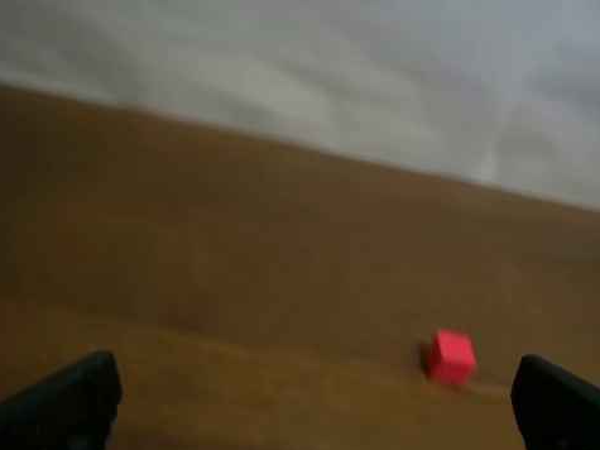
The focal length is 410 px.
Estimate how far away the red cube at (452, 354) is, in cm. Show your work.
Real span ≈ 3.9 cm
Opposite edges: (446, 383), (457, 333)
Span in pixels = sqrt((457 - 446)^2 + (383 - 333)^2) = 51 px
Distance from the camera = focal length * real span / span in pixels = 410 * 3.9 / 51 = 31.4 cm
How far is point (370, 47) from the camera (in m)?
0.548
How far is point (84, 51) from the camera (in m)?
0.570
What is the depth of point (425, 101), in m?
0.584
